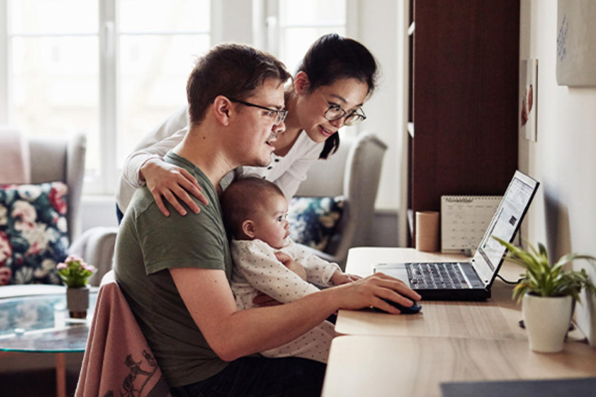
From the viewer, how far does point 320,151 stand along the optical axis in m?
2.41

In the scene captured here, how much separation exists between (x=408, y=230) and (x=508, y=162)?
0.88 metres

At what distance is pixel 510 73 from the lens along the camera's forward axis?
235cm

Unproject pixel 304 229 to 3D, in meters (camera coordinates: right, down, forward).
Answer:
(0.03, 0.14, 3.71)

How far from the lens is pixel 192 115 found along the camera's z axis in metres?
1.62

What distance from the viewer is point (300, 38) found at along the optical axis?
4227mm

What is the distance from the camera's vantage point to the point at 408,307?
1534 mm

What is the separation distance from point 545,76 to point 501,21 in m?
0.50

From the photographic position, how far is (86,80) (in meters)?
4.32

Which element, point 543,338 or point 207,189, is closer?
point 543,338

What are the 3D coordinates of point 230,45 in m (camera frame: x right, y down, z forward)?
(-0.14, -0.31, 1.62)

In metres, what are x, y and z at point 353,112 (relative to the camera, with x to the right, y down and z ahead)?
(0.15, -0.23, 2.12)

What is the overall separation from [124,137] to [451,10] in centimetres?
240

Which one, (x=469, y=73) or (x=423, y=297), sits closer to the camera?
(x=423, y=297)

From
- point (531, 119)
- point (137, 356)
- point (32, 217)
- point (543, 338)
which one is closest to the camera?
point (543, 338)

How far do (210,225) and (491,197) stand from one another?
1.10m

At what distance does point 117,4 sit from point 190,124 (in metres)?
2.83

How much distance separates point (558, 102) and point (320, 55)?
0.66 m

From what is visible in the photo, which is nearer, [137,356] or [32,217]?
[137,356]

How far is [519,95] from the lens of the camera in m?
2.32

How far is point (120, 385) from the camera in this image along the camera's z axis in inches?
59.3

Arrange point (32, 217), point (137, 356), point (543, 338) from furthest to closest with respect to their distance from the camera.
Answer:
point (32, 217)
point (137, 356)
point (543, 338)

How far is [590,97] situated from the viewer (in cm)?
139
